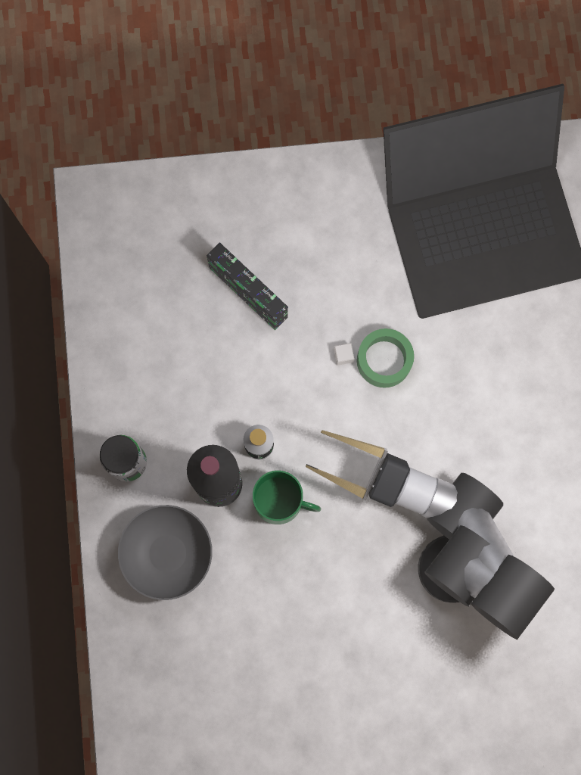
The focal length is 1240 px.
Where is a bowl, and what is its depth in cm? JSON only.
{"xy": [165, 552], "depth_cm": 232.5}
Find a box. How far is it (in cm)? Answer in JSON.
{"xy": [247, 286], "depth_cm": 232.4}
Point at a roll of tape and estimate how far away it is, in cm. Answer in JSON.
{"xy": [387, 337], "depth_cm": 236.8}
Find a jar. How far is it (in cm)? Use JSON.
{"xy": [122, 458], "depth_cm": 222.8}
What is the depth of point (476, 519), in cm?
216.4
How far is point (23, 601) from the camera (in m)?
2.427
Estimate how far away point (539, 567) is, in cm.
232.9
